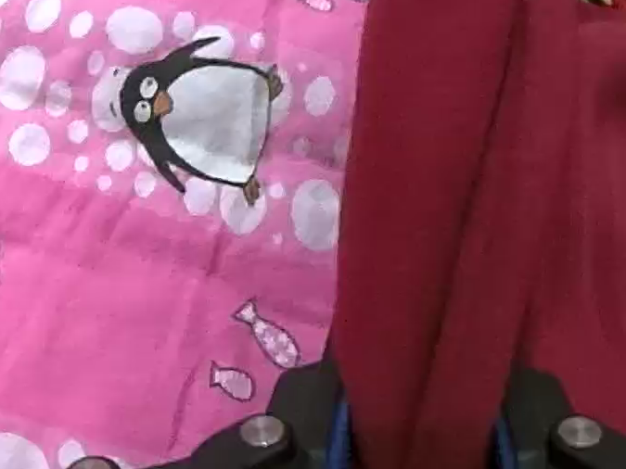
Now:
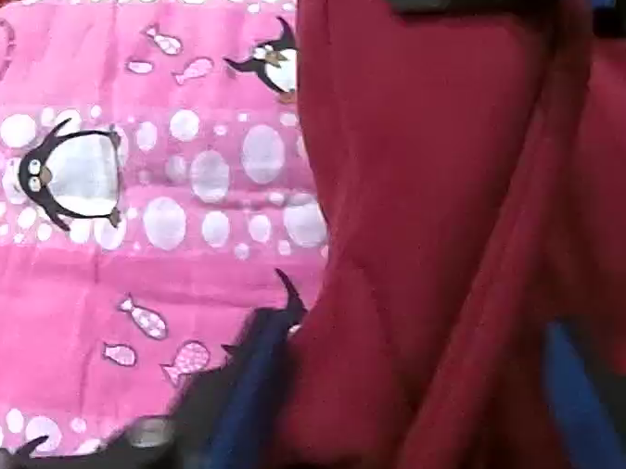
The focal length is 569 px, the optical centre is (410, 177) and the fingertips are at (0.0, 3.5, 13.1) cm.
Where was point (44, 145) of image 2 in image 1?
[170, 62]
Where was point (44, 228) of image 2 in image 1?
[146, 178]
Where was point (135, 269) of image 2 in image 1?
[270, 268]
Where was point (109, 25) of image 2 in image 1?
out of view
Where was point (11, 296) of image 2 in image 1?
[83, 266]
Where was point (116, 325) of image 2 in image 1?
[231, 341]
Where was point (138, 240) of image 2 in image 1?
[281, 231]
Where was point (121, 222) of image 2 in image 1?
[259, 200]
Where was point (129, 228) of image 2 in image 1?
[270, 211]
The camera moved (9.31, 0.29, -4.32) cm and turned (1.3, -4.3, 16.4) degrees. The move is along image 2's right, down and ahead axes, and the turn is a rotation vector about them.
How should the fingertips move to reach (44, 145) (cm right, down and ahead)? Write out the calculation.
In image 1: (170, 62)
Lens distortion: too large to triangulate
Depth by eye ≈ 21.6 cm
Right of the camera ≈ -16.3 cm
Down from the camera ≈ -1.4 cm
From the fingertips = (right, down, depth) - fingertips = (-16.3, -1.4, 21.6) - (0.0, 3.5, 13.1) = (-16.3, -4.9, 8.5) cm
Would closing now pinch that exact spot? no
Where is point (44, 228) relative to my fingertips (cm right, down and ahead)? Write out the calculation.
In image 1: (146, 178)
Lens distortion: too large to triangulate
Depth by eye ≈ 20.7 cm
Right of the camera ≈ -15.7 cm
Down from the camera ≈ 2.2 cm
From the fingertips = (right, down, depth) - fingertips = (-15.7, 2.2, 20.7) - (0.0, 3.5, 13.1) = (-15.7, -1.3, 7.6) cm
Would closing now pinch that exact spot? no
